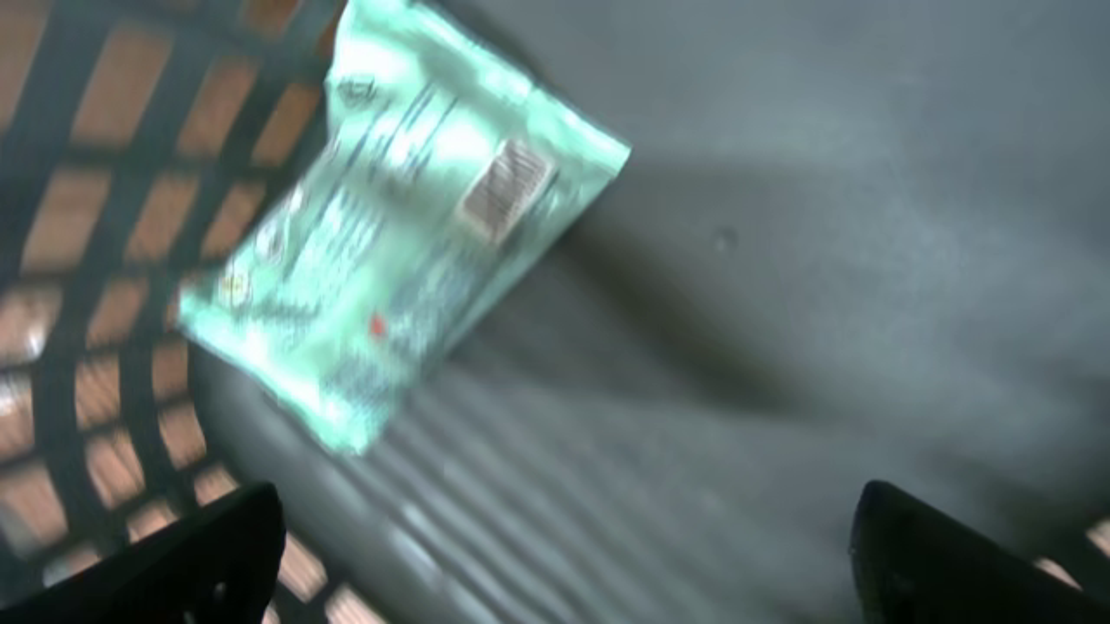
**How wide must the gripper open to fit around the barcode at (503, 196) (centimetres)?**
1.5cm

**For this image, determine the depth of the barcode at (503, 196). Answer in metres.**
0.154m

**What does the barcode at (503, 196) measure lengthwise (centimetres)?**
2.6cm

